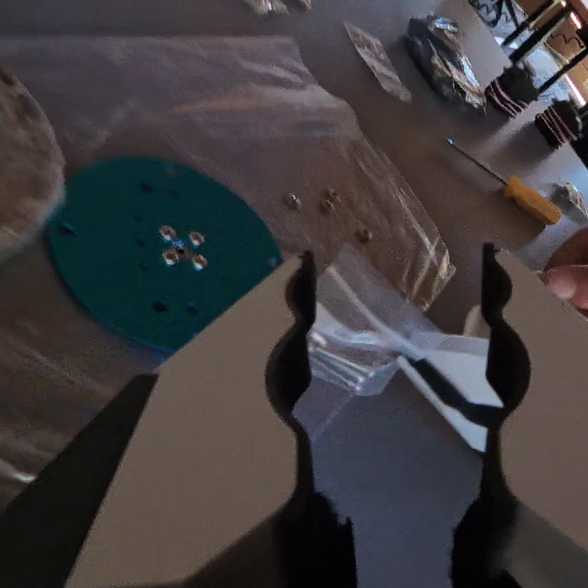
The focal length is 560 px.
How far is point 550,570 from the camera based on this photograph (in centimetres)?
6.3

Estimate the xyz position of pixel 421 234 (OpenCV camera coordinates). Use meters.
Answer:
(0.078, -0.036, 0.323)

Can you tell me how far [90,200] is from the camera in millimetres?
199

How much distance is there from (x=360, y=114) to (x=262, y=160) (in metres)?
0.112

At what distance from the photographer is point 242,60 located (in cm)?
30.2

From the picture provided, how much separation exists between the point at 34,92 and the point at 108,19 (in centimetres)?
6.4

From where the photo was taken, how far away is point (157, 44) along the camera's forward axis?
268mm

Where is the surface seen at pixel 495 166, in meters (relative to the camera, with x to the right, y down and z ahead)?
(0.177, -0.112, 0.462)

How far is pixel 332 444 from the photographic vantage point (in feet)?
0.679

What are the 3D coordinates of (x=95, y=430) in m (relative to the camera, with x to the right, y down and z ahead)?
(-0.027, 0.020, 0.089)

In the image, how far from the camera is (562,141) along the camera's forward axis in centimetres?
59.9

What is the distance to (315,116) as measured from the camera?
12.46 inches

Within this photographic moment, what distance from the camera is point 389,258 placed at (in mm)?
290

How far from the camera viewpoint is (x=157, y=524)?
0.239 feet
